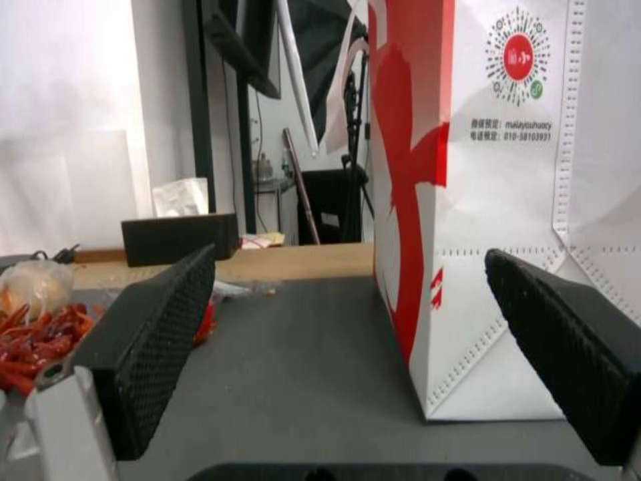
am i right that the bag at 493,234 is further from camera than point 219,120
True or false? Answer: false
distance the bag at 493,234 and point 508,29
Use cm. No need to be exact. Answer: 10 cm
I want to know how far the black box at 177,237 is from the camera. Use cm. No need to be exact. Answer: 71 cm
From where this photo was taken, how far away is point 433,252 (cm)? No need to be exact. Answer: 22 cm
what depth is point 420,313 at
Use cm. No need to be exact. Answer: 24 cm
Point 429,50 and point 312,347: which is further from the camera? Answer: point 312,347
